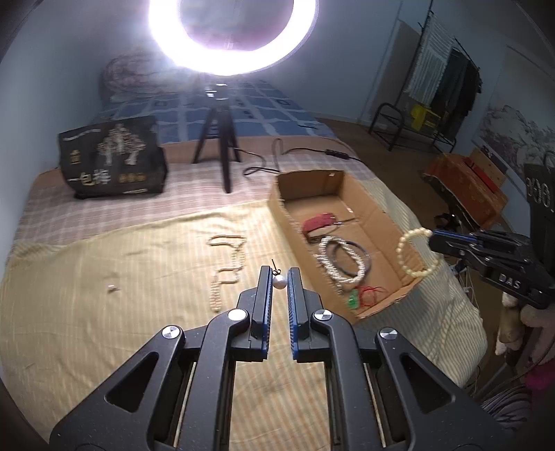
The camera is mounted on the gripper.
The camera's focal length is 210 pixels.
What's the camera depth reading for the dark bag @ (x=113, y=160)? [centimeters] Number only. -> 28.6
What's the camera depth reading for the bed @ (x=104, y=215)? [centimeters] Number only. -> 29.3
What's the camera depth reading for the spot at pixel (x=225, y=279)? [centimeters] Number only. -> 27.6
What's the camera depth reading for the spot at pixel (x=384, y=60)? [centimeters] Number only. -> 147.9
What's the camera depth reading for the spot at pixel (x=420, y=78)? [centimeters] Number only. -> 127.6
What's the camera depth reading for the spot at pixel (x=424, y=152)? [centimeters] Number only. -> 202.5
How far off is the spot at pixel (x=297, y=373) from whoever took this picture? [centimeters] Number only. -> 20.5
